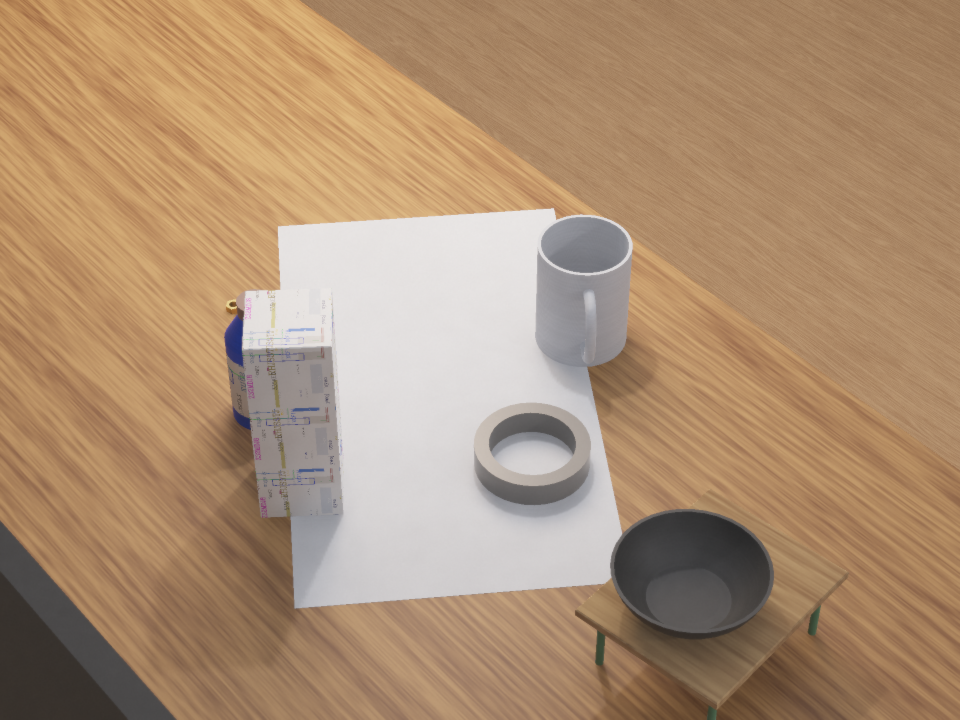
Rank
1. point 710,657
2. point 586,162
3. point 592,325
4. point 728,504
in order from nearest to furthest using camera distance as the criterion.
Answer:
point 710,657
point 728,504
point 592,325
point 586,162

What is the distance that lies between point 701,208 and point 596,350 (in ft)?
4.19

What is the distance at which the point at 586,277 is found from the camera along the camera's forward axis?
1734 millimetres

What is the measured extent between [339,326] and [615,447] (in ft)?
0.98

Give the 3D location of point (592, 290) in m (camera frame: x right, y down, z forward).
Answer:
(0.100, -0.062, 1.743)

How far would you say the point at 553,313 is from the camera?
5.829 feet

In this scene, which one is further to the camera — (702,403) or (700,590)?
(702,403)

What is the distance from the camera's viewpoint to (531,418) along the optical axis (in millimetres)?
1734

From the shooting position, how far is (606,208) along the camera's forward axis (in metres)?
3.03

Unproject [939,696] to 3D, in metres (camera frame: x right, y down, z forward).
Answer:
(0.360, 0.264, 1.532)

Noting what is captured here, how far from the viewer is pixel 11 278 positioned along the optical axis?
1.90 meters

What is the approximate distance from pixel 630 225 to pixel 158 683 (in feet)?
5.26

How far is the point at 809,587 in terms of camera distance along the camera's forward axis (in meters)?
1.52

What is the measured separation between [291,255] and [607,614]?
590mm

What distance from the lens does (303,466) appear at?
5.345 ft

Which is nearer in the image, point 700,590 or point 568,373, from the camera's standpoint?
point 700,590

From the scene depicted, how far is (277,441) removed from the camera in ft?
5.27
